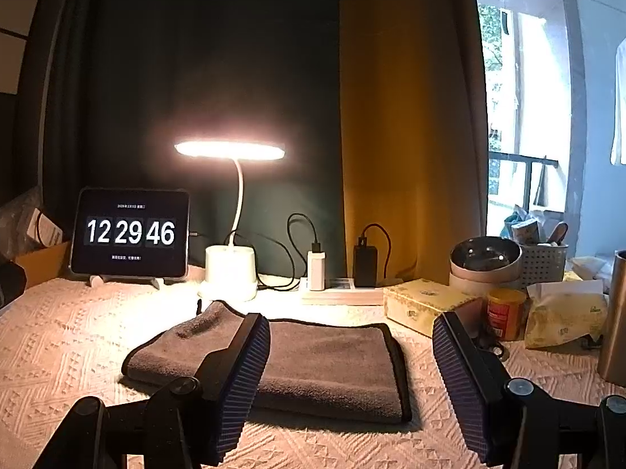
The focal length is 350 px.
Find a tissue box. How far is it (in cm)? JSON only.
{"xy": [413, 304], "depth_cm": 47.3}
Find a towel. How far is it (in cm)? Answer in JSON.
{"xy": [348, 373], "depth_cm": 35.1}
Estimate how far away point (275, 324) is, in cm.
46.1
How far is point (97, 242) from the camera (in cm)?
54.0
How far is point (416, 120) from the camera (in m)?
0.573
